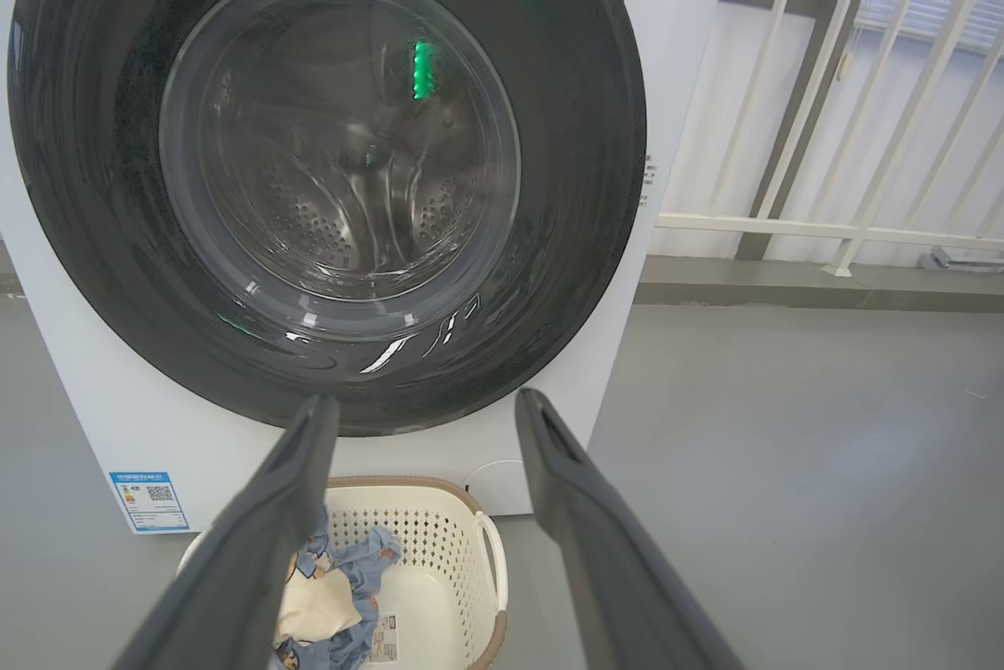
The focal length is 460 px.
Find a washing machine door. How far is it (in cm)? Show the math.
Location: (88, 233)
Endpoints: (38, 218), (633, 218)
Span in the image = 633 − 38 = 595 px
True span ≈ 45.7 cm
Distance from the camera = focal length × true span / span in the image = 460 × 45.7 / 595 = 35.3 cm
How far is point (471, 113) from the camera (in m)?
0.369
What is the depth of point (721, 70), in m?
1.135
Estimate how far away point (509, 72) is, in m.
0.332
